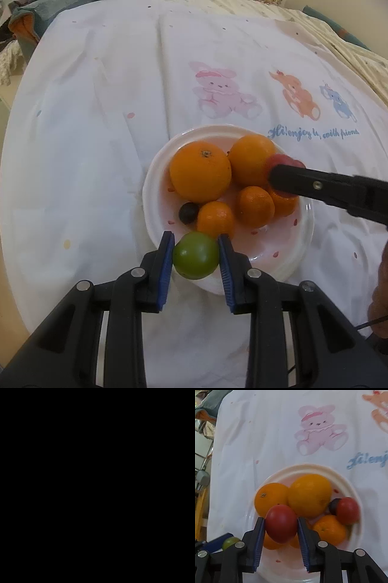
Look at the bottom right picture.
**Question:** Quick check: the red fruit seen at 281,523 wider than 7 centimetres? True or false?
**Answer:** false

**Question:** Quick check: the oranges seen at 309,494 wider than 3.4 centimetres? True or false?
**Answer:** true

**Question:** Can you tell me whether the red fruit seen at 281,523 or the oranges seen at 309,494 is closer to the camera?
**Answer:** The red fruit, by the look of it.

